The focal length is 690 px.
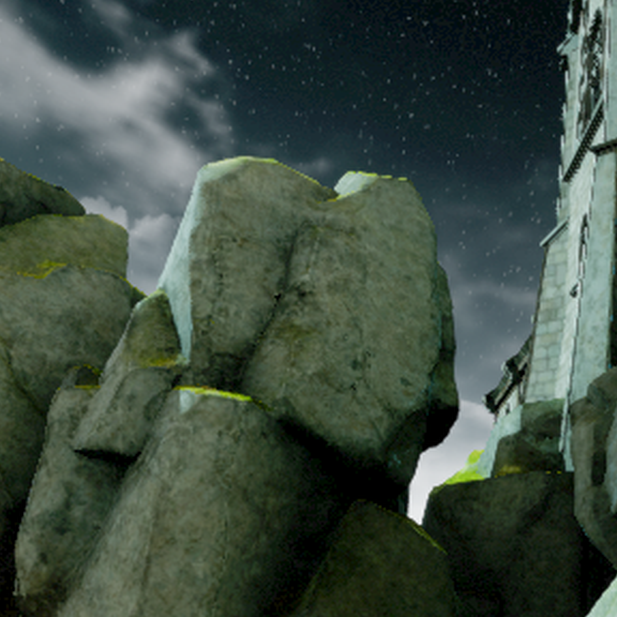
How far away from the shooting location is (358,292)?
10424 millimetres

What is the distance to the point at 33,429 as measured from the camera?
10.5 meters

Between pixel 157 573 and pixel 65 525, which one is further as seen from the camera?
pixel 65 525

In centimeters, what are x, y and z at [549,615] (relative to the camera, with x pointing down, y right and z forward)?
(507, 395, 1031)

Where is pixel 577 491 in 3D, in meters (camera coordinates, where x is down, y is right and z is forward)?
(2.95, 4.31, 10.20)

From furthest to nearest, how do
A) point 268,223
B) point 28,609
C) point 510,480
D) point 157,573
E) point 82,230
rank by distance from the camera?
point 82,230
point 510,480
point 268,223
point 28,609
point 157,573

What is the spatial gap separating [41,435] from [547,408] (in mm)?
8766

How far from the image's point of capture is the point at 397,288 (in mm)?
10904

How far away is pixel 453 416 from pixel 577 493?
7.90 ft

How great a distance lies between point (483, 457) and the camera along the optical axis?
13645 millimetres

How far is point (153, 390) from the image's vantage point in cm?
914

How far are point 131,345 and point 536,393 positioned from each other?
443 inches

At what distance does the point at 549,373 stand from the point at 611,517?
8275 millimetres

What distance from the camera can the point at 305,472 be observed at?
9.42 meters

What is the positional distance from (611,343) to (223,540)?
28.2 ft

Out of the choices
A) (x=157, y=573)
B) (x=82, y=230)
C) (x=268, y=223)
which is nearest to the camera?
(x=157, y=573)

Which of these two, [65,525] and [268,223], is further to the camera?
[268,223]

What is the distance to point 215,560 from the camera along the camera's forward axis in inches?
315

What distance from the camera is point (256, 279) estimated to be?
10.2 meters

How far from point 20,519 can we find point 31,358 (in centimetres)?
234

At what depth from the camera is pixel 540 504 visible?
432 inches

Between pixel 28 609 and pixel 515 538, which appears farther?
pixel 515 538

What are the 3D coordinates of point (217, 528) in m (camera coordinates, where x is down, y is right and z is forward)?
(2.62, -1.02, 8.10)
